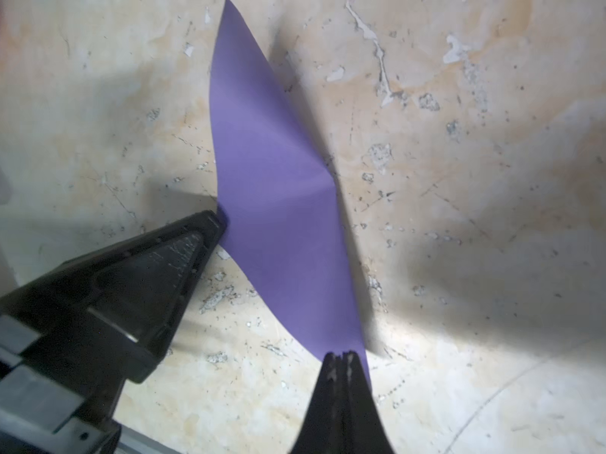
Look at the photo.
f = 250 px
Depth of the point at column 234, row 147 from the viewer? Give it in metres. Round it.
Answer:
0.16 metres
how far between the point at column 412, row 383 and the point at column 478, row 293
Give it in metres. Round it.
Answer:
0.06 metres
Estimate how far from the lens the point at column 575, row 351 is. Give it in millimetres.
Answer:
99 millimetres
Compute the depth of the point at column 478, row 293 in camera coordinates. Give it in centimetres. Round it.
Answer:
11 centimetres
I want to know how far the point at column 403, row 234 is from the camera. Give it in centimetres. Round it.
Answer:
13 centimetres
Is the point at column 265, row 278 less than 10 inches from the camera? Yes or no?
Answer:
yes
